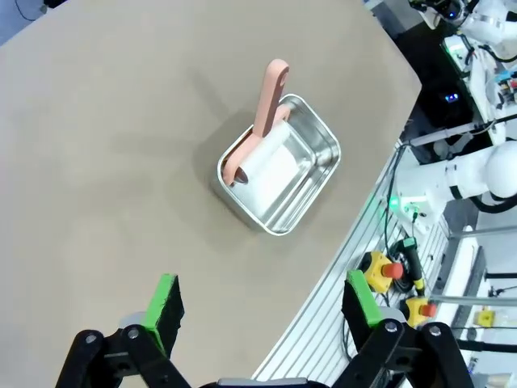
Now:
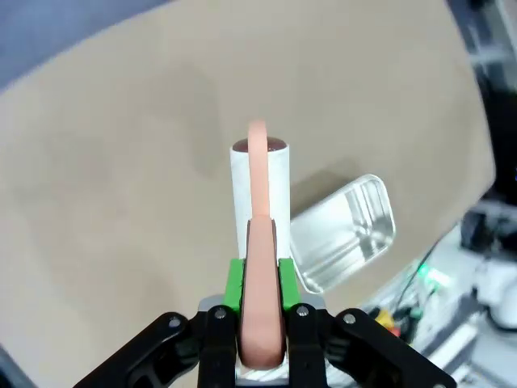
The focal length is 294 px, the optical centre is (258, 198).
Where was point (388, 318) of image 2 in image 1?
[383, 257]
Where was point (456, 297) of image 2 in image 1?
[440, 210]
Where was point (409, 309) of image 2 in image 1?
[400, 243]
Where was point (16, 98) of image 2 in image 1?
out of view
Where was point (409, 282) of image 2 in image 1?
[387, 217]
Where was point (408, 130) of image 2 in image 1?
[308, 57]
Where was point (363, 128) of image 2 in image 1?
[261, 66]
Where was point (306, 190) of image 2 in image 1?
[226, 138]
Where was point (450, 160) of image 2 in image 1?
[364, 75]
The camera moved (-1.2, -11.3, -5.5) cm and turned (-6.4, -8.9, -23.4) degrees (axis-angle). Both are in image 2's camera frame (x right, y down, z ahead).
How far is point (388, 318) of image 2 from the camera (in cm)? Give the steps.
In image 1: (383, 257)
Lens distortion: too large to triangulate
Depth ≈ 67.8 cm
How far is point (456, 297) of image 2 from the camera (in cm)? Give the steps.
In image 1: (440, 210)
Lens distortion: too large to triangulate
Depth ≈ 71.9 cm
